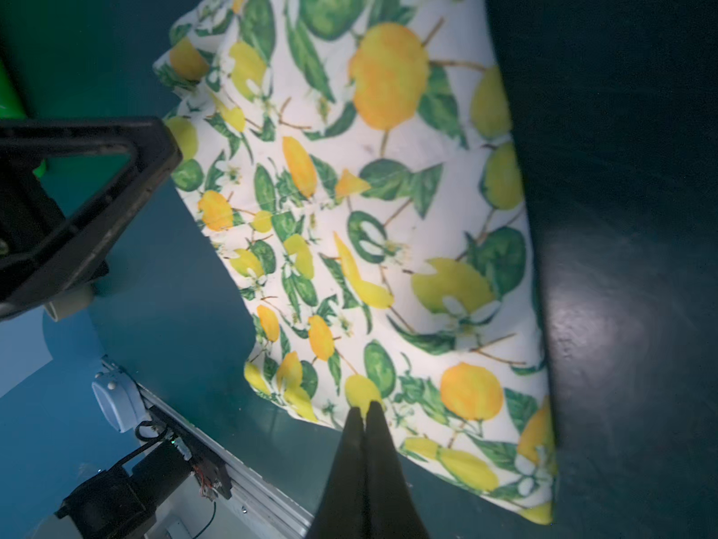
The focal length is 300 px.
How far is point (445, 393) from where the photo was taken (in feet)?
0.376

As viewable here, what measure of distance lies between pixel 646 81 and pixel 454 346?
9.2 cm

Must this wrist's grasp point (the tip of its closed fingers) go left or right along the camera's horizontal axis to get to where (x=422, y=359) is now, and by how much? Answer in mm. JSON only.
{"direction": "right", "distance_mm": 25}

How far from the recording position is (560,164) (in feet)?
0.329

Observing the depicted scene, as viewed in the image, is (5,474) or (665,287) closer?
(665,287)

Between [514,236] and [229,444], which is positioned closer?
[514,236]

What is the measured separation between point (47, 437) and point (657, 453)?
0.867 m

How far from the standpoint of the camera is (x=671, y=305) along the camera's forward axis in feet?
0.328

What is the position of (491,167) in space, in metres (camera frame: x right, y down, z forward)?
(0.038, -0.027, 0.084)

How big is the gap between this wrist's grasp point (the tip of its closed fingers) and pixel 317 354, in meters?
0.066

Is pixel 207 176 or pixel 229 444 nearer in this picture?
pixel 207 176

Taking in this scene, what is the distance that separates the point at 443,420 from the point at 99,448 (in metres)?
0.842

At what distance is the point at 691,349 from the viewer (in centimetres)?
10.2

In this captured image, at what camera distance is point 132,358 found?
495 mm

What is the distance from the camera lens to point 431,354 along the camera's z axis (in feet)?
0.365

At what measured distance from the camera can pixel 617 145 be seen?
0.299ft

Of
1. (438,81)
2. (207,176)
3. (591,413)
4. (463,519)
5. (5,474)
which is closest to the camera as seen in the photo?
(438,81)

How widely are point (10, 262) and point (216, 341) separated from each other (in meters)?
0.210

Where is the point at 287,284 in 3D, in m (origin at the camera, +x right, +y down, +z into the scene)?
(-0.038, 0.007, 0.161)

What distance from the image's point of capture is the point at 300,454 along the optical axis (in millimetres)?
288

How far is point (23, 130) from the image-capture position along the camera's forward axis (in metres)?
0.102

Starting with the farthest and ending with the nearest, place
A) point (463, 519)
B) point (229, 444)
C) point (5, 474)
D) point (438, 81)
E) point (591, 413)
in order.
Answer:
1. point (5, 474)
2. point (229, 444)
3. point (463, 519)
4. point (591, 413)
5. point (438, 81)

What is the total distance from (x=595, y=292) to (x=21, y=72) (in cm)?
55.4

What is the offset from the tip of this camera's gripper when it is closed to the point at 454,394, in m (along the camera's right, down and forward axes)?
(0.036, -0.002, 0.016)

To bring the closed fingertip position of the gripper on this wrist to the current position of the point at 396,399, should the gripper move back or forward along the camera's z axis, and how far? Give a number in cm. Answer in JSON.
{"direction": "forward", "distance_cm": 3.2}

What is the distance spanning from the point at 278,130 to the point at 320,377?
11.4cm

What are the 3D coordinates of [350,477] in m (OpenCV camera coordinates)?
(-0.002, 0.042, 0.069)
